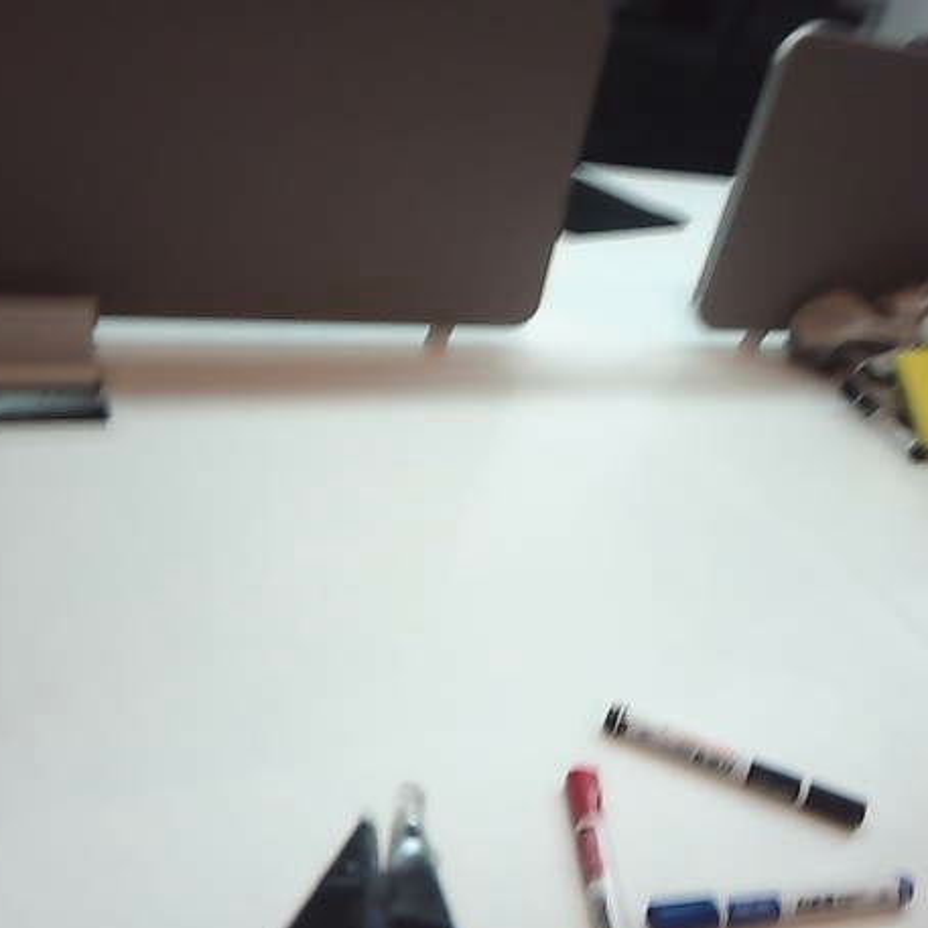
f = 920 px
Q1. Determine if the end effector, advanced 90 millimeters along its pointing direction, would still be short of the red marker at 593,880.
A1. Yep.

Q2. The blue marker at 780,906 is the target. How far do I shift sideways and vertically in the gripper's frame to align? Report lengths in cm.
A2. It's 15.0 centimeters right and 30.1 centimeters down in the gripper's frame.

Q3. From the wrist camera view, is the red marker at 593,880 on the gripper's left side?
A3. Nope.

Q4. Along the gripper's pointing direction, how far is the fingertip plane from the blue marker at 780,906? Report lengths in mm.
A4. About 222 millimeters along the axis.

